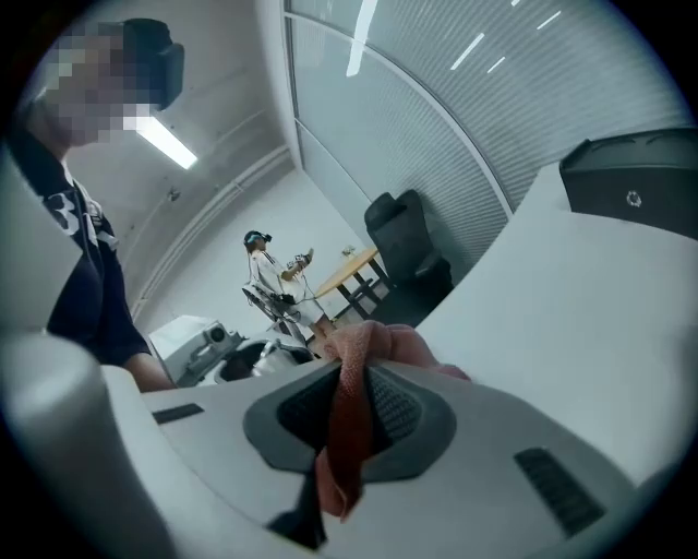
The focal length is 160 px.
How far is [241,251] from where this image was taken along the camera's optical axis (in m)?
2.606

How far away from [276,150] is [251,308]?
269.5cm

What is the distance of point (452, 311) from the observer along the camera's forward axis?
0.730 ft

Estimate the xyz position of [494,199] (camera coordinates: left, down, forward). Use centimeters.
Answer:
(-65.5, -36.1, 57.9)

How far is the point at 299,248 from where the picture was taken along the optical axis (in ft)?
8.799

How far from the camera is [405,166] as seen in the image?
0.898 metres

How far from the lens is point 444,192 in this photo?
2.673 feet

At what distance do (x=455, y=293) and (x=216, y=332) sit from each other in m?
0.347

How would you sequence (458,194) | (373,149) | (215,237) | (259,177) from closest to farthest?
(458,194) → (373,149) → (259,177) → (215,237)

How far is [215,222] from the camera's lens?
8.181 ft

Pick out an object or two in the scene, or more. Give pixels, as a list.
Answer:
- cloth (343, 437)

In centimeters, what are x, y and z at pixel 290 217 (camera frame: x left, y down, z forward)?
(105.0, -101.4, 261.6)

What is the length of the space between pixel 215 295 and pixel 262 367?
3.570 metres

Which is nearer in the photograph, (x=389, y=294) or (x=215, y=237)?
(x=389, y=294)

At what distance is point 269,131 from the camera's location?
2.070 metres

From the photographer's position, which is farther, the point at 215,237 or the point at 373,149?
the point at 215,237

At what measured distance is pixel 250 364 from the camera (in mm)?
169

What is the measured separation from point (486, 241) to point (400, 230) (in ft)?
1.826
